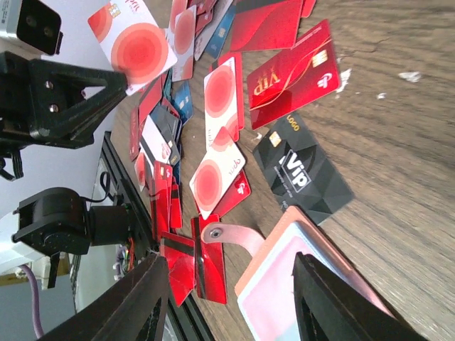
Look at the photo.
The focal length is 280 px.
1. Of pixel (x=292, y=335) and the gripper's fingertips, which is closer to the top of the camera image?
the gripper's fingertips
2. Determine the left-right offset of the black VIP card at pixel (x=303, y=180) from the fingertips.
right by 53 mm
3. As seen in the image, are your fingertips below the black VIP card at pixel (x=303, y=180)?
yes
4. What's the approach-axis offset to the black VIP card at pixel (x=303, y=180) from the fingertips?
105 mm
